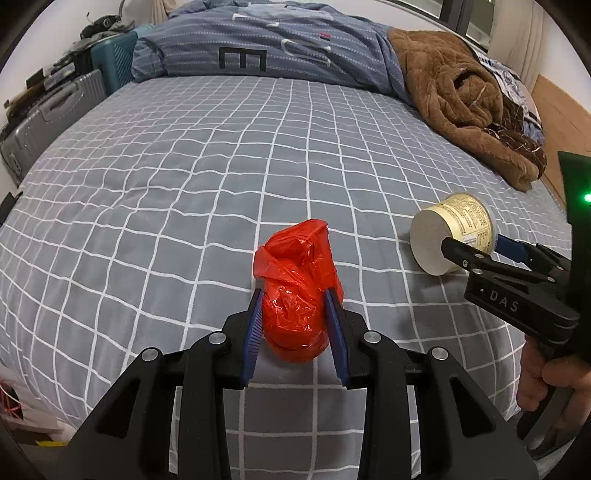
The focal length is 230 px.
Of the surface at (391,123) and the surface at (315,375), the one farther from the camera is the surface at (391,123).
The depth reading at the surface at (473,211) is 16.9 centimeters.
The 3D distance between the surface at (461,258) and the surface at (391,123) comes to 46.1 centimeters.
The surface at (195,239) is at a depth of 19.6 centimeters.
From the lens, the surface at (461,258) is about 14.2 centimeters away.
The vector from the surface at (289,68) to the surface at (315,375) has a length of 75.7 centimeters.
